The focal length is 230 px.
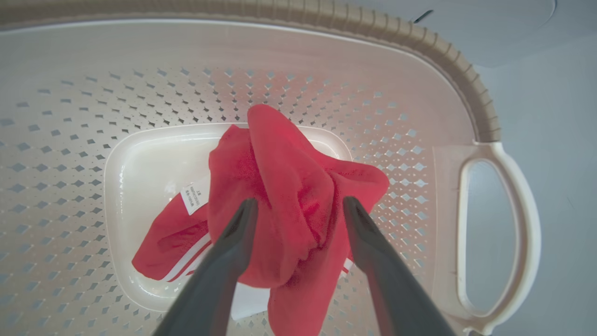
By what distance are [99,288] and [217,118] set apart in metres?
0.166

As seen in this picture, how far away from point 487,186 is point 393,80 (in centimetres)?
28.8

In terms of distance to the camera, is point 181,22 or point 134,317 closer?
point 181,22

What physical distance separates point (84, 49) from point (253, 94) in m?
0.086

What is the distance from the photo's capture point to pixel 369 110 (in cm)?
14.3

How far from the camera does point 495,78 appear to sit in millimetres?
318

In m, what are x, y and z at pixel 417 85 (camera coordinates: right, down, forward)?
(0.059, -0.038, 0.111)

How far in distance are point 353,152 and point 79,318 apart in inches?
9.49

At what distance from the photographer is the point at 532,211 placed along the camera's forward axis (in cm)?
8.8

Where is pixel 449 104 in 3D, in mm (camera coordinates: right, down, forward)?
(72, -28, 106)

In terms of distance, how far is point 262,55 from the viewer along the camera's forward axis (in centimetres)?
11.5

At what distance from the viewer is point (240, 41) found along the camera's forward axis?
105 mm

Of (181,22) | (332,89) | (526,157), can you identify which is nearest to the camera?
(181,22)

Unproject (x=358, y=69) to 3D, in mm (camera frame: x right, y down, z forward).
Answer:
(32, -48, 118)

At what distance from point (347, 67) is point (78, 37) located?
0.118m

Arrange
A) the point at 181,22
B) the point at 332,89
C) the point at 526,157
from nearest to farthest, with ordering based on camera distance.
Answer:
the point at 181,22, the point at 332,89, the point at 526,157

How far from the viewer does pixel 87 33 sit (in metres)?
0.087

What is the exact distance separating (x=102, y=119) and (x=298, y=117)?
136mm

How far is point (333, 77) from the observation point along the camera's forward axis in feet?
0.425

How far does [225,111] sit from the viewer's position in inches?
6.84

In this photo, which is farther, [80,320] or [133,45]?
[80,320]

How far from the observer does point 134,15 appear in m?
0.085

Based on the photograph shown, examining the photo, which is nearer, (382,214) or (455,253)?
(455,253)
